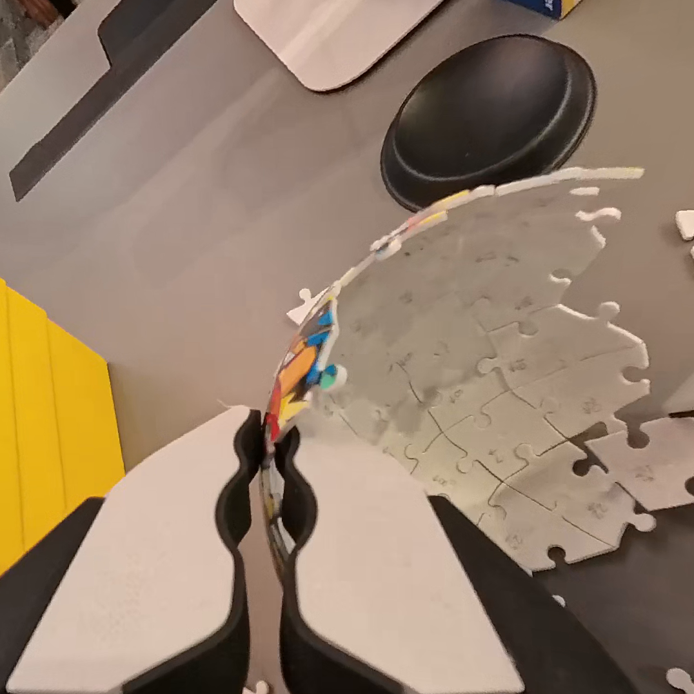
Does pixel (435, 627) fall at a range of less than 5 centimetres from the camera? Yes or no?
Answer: No.
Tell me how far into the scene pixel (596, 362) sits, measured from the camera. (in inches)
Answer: 7.2 inches.
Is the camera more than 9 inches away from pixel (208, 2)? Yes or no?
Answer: Yes.
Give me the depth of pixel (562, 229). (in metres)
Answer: 0.155 metres.
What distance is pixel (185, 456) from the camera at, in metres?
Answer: 0.098 metres.
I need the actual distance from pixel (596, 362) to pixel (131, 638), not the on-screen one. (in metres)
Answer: 0.166 metres.
